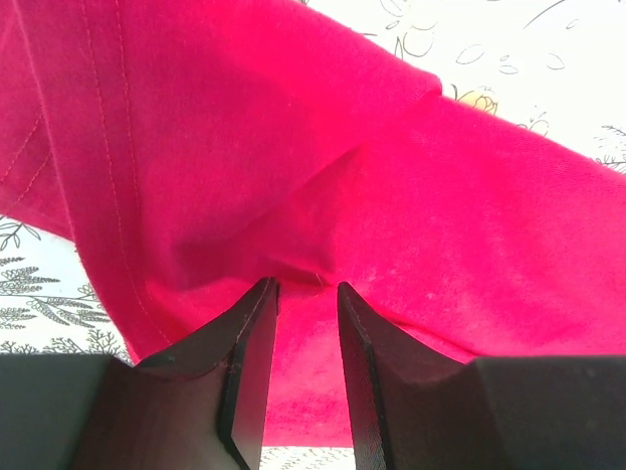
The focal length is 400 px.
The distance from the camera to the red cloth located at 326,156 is 128 mm.
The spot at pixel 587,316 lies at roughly 186 mm from the camera.
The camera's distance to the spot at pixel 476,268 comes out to 167 mm.
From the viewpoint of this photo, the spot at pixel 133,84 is 109 mm away.
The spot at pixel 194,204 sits 131 mm from the camera.
